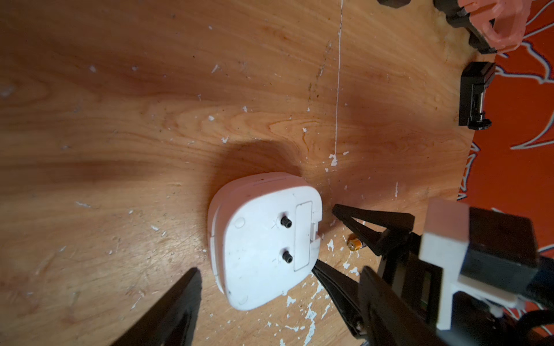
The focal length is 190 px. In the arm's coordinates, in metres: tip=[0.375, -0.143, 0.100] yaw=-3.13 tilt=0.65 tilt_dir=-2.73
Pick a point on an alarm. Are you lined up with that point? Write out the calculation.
Alarm: pixel (263, 242)
Going straight down, the gripper lands at: (244, 237)
Gap right in the picture ≈ 0.015 m
Gap up in the picture ≈ -0.009 m
Picture right, in the arm's axes = (cos(yaw), sin(yaw)) = (cos(-3.13), sin(-3.13)) = (-1.000, -0.012)
Picture up, in the arm's axes = (-sin(yaw), cos(yaw)) = (0.012, -1.000)
Move = gap right × picture right + gap up × picture up = 0.015 × (-1.000, -0.012) + (-0.009) × (0.012, -1.000) = (-0.015, 0.009) m
Goal = tip + move = (0.375, -0.143) + (-0.015, 0.009) = (0.360, -0.134) m
Distance to move = √((-0.015)² + 0.009²) = 0.017 m
Lined up (within 0.02 m)? 0.017 < 0.02, so yes
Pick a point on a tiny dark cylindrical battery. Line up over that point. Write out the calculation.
Tiny dark cylindrical battery: pixel (355, 245)
Going straight down, the gripper lands at: (244, 237)
Gap right in the picture ≈ 0.173 m
Gap up in the picture ≈ -0.088 m
Picture right, in the arm's axes = (cos(yaw), sin(yaw)) = (cos(-3.13), sin(-3.13)) = (-1.000, -0.012)
Picture up, in the arm's axes = (-sin(yaw), cos(yaw)) = (0.012, -1.000)
Move = gap right × picture right + gap up × picture up = 0.173 × (-1.000, -0.012) + (-0.088) × (0.012, -1.000) = (-0.174, 0.086) m
Goal = tip + move = (0.375, -0.143) + (-0.174, 0.086) = (0.201, -0.057) m
Distance to move = √((-0.174)² + 0.086²) = 0.194 m
Already lined up (within 0.02 m)? 0.194 ≥ 0.02, so no
